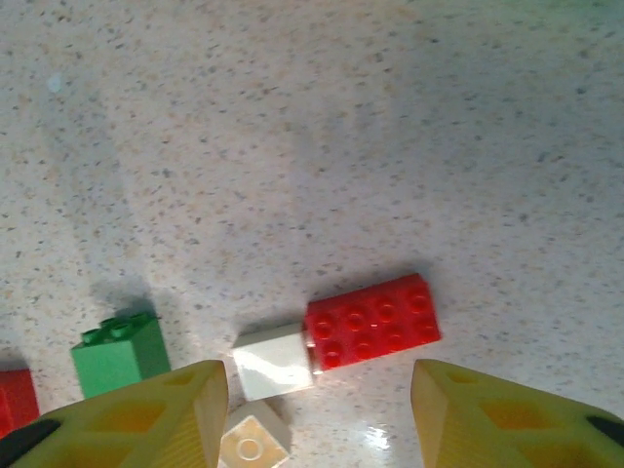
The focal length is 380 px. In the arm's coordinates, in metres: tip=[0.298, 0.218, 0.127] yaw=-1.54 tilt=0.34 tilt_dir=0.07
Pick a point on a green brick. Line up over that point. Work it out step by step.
Green brick: pixel (122, 353)
Where the gripper would land: (321, 277)
Gap right in the picture ≈ -0.096 m
Gap up in the picture ≈ -0.031 m
Picture right, in the arm's axes = (cos(yaw), sin(yaw)) = (cos(-1.54), sin(-1.54)) = (0.031, -1.000)
Picture up, in the arm's axes = (-sin(yaw), cos(yaw)) = (1.000, 0.031)
Move = gap right × picture right + gap up × picture up = -0.096 × (0.031, -1.000) + (-0.031) × (1.000, 0.031) = (-0.034, 0.095) m
Target = tip + move = (0.298, 0.218) + (-0.034, 0.095) = (0.264, 0.313) m
Distance to move = √((-0.034)² + 0.095²) = 0.101 m
Lined up to begin with (within 0.02 m)? 0.101 ≥ 0.02, so no
